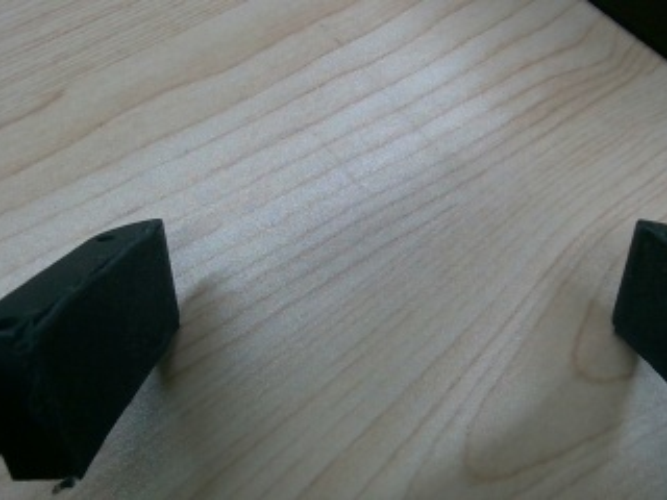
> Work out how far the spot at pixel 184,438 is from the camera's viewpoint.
88mm
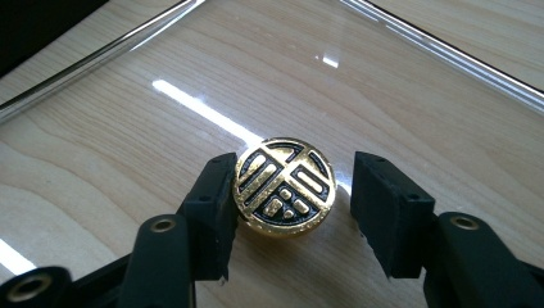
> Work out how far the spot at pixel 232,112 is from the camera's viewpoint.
136mm
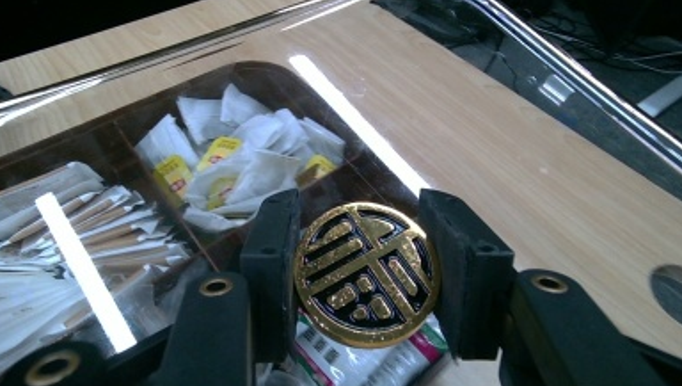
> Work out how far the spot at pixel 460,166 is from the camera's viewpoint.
336mm
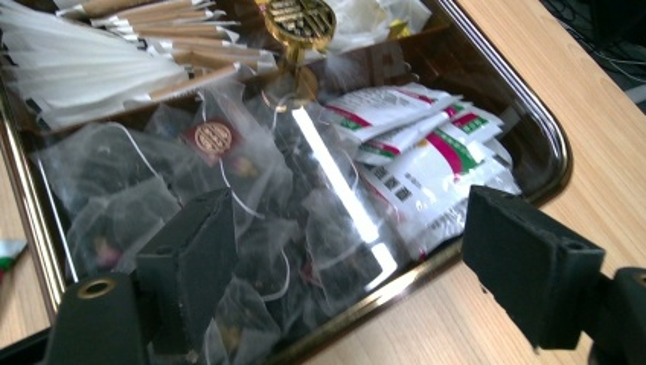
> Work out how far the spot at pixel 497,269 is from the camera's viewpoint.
82mm
